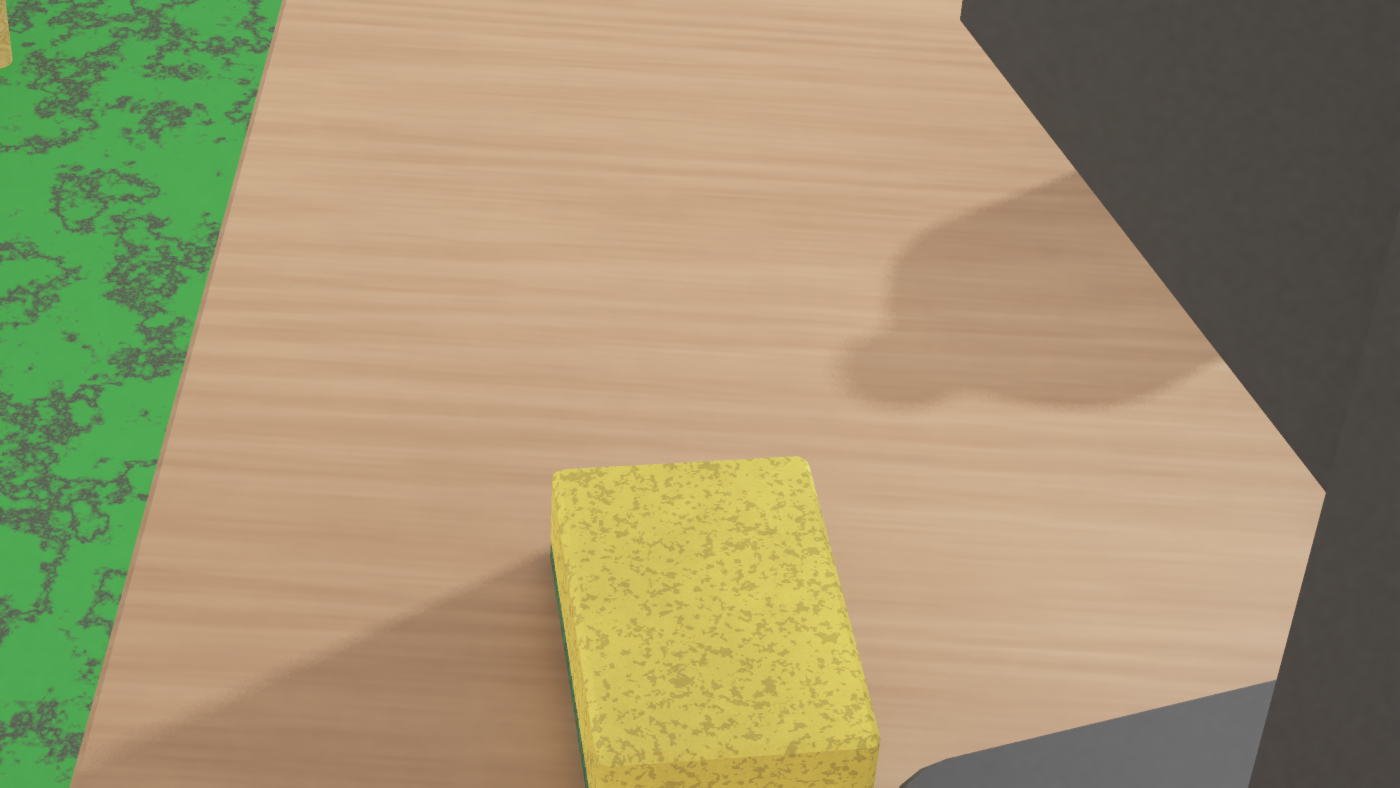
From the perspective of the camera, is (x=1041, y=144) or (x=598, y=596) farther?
(x=1041, y=144)

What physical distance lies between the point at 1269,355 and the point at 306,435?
0.989 ft

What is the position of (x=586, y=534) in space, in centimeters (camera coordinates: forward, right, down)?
(74.3, -3.0, 3.7)

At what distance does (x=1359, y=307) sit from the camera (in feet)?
1.960

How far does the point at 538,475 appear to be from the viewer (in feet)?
2.651

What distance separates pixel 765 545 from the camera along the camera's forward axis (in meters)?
0.744

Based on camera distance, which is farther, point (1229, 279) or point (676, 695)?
point (676, 695)

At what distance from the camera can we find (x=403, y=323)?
0.858 metres

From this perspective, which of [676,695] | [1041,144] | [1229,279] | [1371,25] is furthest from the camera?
[1041,144]

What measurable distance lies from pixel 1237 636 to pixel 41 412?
1.488m

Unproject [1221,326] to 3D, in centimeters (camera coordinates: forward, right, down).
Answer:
(65.7, 12.1, -1.6)

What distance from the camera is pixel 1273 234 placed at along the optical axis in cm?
62.6

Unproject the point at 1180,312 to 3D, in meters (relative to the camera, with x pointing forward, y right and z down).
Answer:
(0.882, 0.150, -0.025)

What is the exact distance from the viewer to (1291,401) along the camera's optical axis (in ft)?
2.074

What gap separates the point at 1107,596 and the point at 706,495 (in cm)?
11.7

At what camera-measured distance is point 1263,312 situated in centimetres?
63.7

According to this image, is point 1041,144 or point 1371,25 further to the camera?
point 1041,144

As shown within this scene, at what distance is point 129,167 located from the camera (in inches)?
92.84

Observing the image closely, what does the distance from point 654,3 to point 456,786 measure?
0.376 meters

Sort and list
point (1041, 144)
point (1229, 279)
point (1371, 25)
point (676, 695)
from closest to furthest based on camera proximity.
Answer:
point (1371, 25)
point (1229, 279)
point (676, 695)
point (1041, 144)

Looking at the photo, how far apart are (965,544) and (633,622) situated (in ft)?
0.394

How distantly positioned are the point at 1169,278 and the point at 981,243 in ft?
0.752

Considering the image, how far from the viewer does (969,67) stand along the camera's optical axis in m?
0.983
